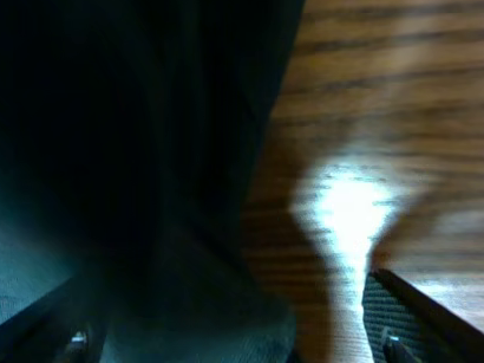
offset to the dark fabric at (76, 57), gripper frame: Left by 34 mm, up by 55 mm, forward by 10 mm
